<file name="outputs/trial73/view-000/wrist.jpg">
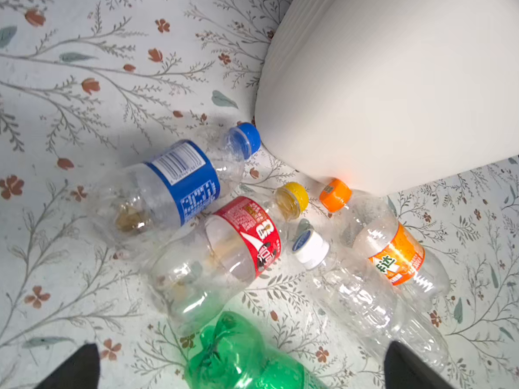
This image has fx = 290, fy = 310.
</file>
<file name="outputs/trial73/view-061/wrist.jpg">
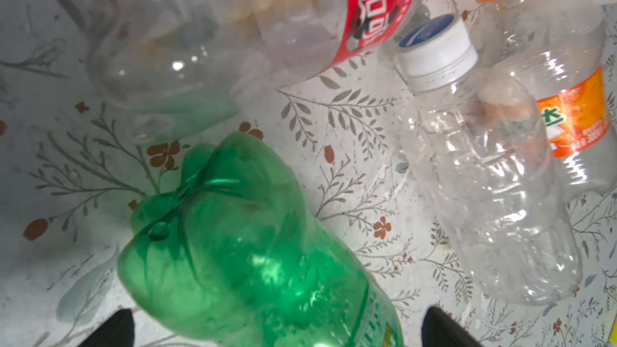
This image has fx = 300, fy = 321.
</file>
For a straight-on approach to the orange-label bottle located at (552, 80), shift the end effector 146mm right and 49mm up.
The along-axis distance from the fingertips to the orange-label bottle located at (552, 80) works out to 94mm.
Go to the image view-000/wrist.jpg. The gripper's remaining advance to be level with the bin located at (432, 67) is 125mm.
